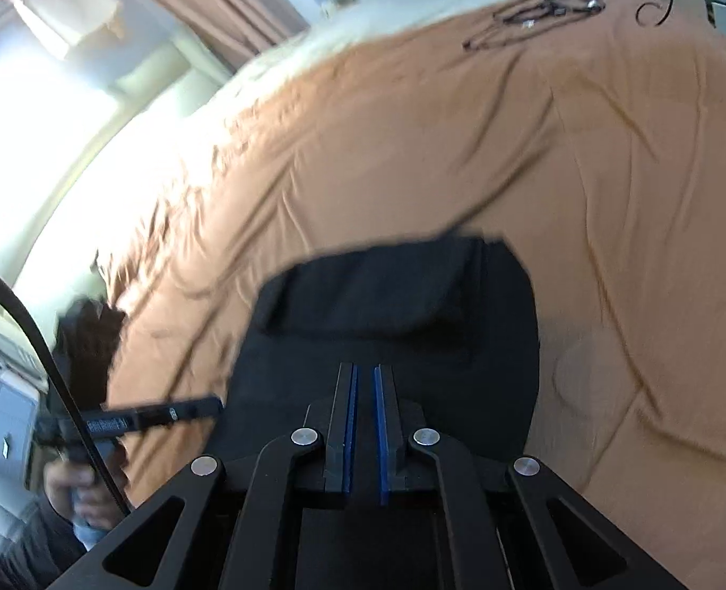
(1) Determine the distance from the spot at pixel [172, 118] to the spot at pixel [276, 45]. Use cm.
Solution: Roughly 59.9 cm
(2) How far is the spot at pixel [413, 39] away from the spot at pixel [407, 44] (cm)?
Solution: Roughly 2.8 cm
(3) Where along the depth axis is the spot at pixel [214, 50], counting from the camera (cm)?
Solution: Roughly 123.3 cm
